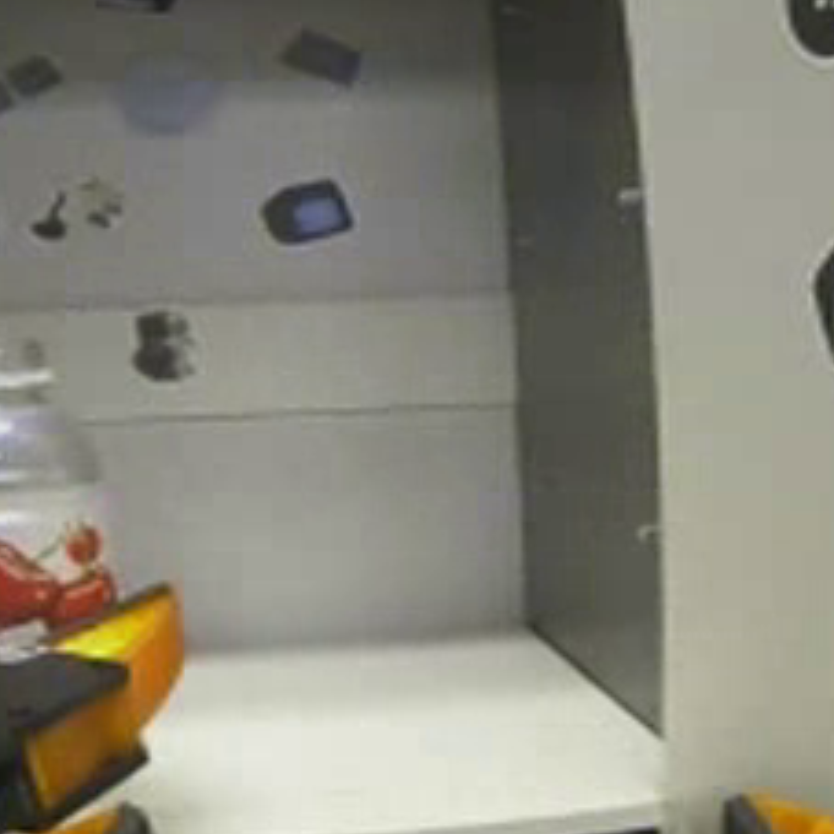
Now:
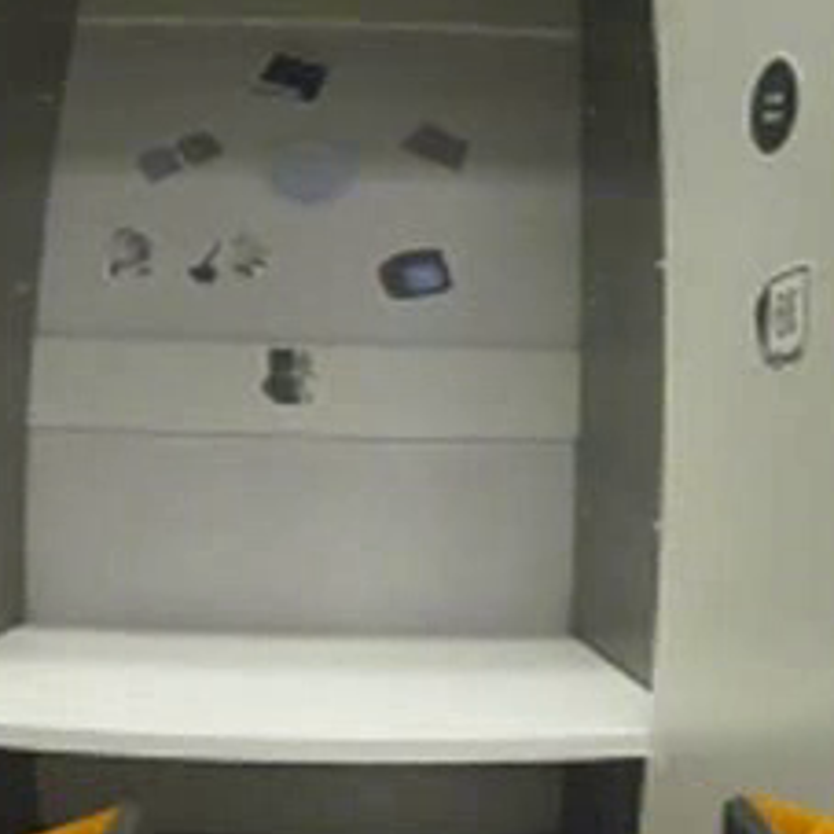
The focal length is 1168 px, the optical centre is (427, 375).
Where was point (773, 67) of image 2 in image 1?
out of view
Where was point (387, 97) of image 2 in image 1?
[256, 3]
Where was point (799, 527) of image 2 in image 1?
out of view
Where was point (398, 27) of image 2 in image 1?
out of view
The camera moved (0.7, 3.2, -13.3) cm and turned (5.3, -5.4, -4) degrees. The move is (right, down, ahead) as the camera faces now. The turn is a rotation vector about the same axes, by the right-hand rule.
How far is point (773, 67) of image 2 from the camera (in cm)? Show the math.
Same point in image 1: out of view, so can't triangulate
Estimated depth ~ 39.2 cm
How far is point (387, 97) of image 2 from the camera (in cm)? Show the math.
Same point in image 1: (256, 3)
Lens distortion: too large to triangulate
Estimated depth ~ 83.3 cm
